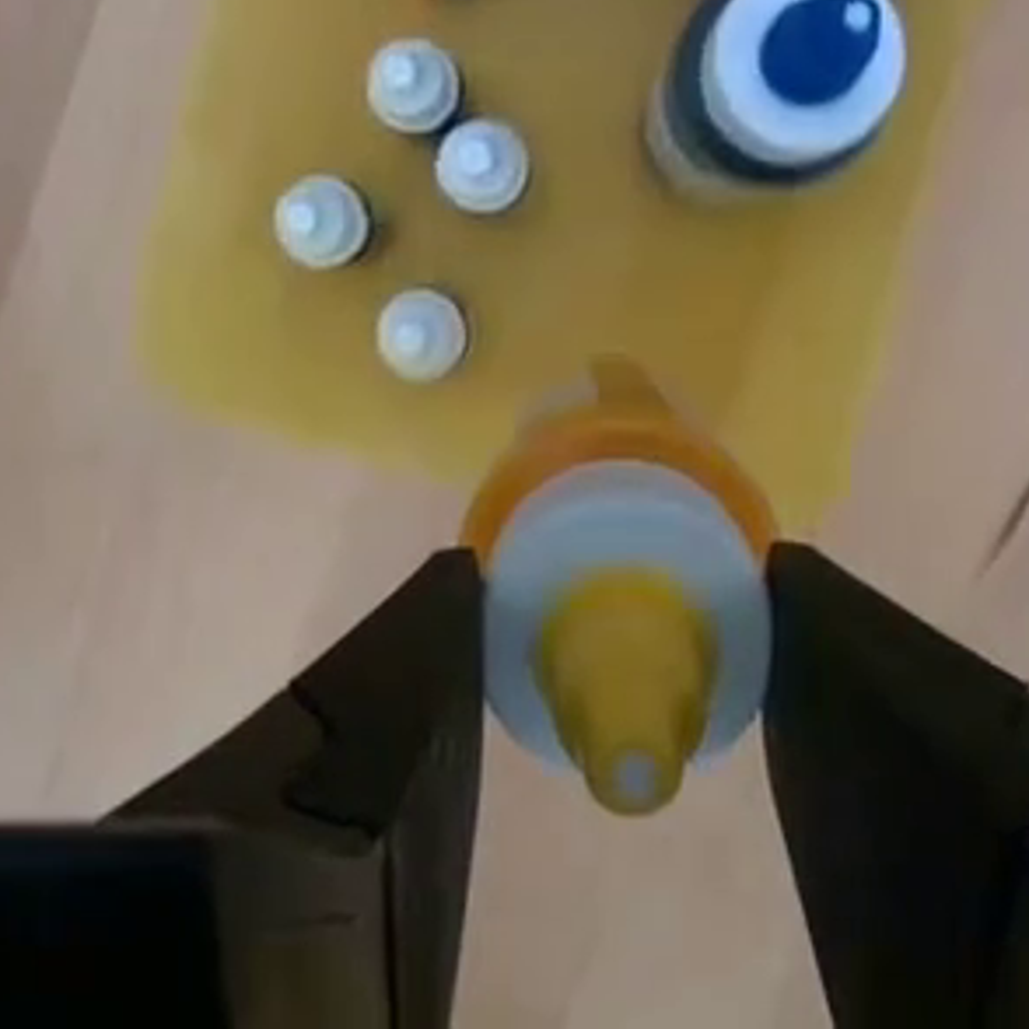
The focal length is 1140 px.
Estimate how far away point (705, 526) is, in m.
0.10
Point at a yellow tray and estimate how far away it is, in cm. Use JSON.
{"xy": [253, 225], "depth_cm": 26.1}
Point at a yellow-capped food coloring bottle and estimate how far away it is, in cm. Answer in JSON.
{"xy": [614, 610], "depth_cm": 9.3}
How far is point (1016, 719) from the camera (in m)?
0.07
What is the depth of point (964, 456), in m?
0.26
